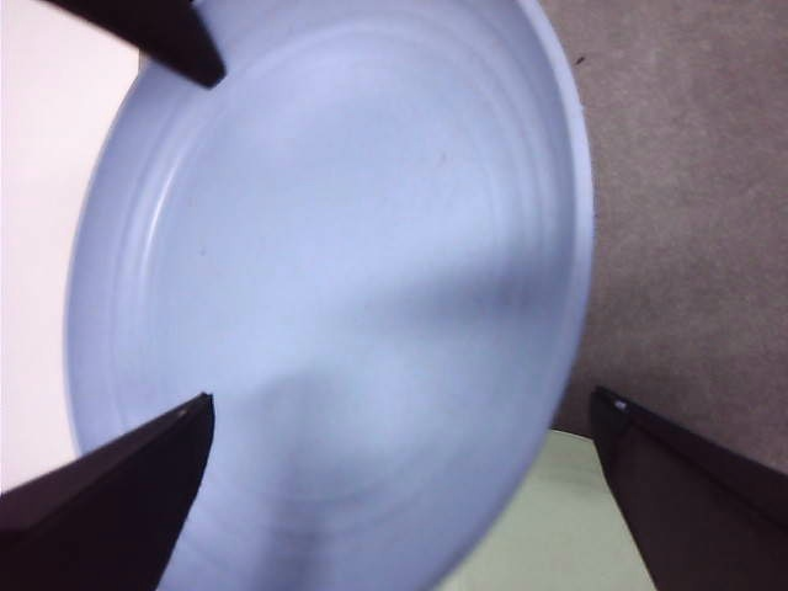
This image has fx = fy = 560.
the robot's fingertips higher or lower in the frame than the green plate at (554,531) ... higher
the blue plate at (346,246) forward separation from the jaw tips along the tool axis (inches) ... 2.9
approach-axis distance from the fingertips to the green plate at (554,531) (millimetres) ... 131
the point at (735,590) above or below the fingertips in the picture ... below
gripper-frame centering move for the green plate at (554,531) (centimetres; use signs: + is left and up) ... [-8.4, -15.9]
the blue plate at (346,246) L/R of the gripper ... left
